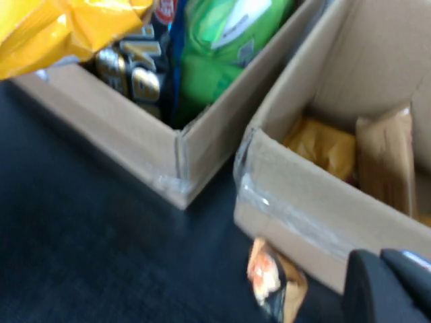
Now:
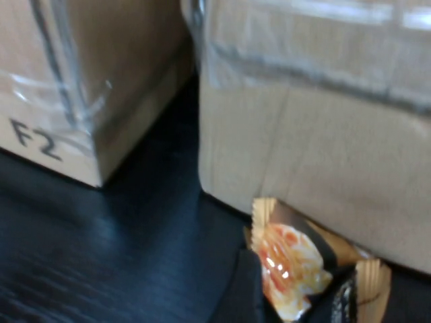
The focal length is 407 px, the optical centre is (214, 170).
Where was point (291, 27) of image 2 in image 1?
[272, 205]
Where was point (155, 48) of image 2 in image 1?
[223, 151]
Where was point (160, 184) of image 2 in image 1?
[214, 219]
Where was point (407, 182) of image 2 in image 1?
[320, 261]
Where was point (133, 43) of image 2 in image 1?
[211, 158]
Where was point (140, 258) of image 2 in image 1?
[199, 259]
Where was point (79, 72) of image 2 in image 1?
[185, 180]
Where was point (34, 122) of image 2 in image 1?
[158, 184]
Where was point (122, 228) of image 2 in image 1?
[192, 241]
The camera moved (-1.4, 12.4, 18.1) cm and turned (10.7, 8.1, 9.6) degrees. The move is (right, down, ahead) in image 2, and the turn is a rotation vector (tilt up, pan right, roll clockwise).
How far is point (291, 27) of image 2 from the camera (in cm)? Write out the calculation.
Match in image 1: (272, 205)
Lens distortion: small
With the camera's turn undone = (272, 205) rotated by (-10.7, -8.1, -9.6) degrees = (227, 277)
Shift in y = 277 − 27 = 250 px
Pixels from centre = 277 − 170 = 107 px
Depth = (focal length × move down − pixels from centre × move ahead) / shift = (407 × 12.4 − 107 × 18.1) / 250 = (5046.8 − 1936.7) / 250 = 3110.1 / 250 = 12.4 cm
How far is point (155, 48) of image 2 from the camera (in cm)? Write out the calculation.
Match in image 1: (223, 151)
Lens distortion: small
With the camera's turn undone = (223, 151) rotated by (-10.7, -8.1, -9.6) degrees = (168, 231)
Shift in y = 231 − 48 = 183 px
Pixels from centre = 231 − 170 = 61 px
Depth = (focal length × move down − pixels from centre × move ahead) / shift = (407 × 12.4 − 61 × 18.1) / 183 = (5046.8 − 1104.1) / 183 = 3942.7 / 183 = 21.5 cm
